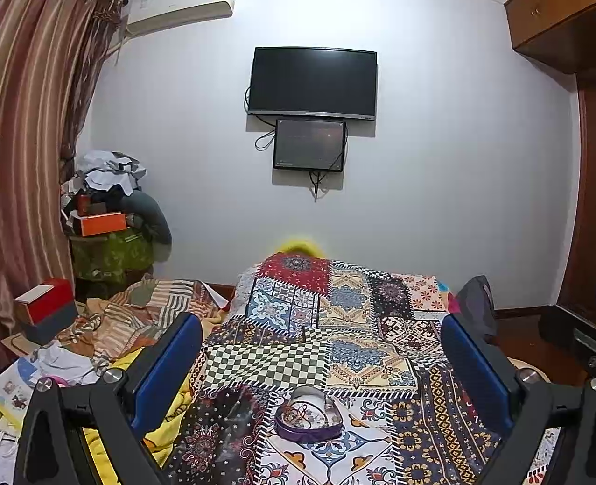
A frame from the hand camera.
Prompt: As seen in the photo, which lies farther from the camera: pixel x=536, y=346 or pixel x=226, y=326?
Response: pixel x=536, y=346

Prompt: How far are pixel x=536, y=346 and pixel x=312, y=70 from each other?
Response: 2.29 meters

Prompt: From the camera, how far is pixel x=312, y=70?
Response: 1.43 meters

Prompt: Depth to pixel x=424, y=53, please.
Response: 1.38 meters

Prompt: Tell me the distance between the camera and pixel x=357, y=84.
Response: 1.43 meters

Prompt: Estimate the true distance between pixel x=536, y=96 and pixel x=424, y=53.
Response: 0.94 meters

